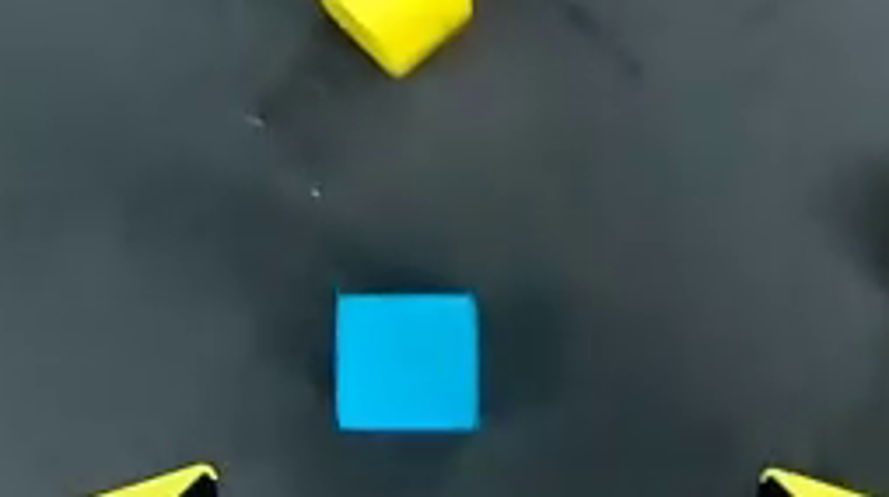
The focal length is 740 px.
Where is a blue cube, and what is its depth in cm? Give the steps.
Location: (407, 351)
Endpoints: (337, 364), (477, 364)
Apparent size = 477 − 337 = 140 px
True size ≈ 3.0 cm
Distance from the camera = focal length × true size / apparent size = 740 × 3.0 / 140 = 15.9 cm
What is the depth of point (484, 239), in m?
0.189
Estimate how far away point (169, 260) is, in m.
0.189
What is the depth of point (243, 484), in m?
0.176
